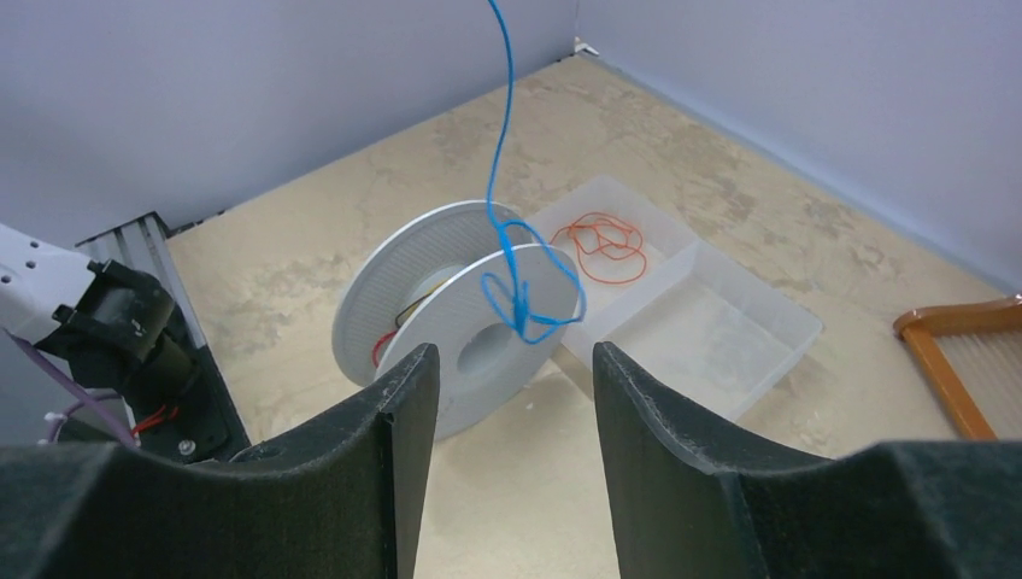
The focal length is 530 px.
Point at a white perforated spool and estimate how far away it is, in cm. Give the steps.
Pixel: (448, 238)
Edges: (334, 355), (484, 201)
Span in pixels = sqrt((484 - 334)^2 + (355 - 201)^2) = 215 px
True span ≈ 16.4 cm
Distance = focal length * true span / span in pixels = 530 * 16.4 / 215 = 40.4 cm
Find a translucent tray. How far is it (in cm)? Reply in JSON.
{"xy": [704, 325], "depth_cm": 54.1}
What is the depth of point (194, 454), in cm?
47.6
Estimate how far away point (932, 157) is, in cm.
56.7
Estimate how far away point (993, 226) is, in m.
0.55
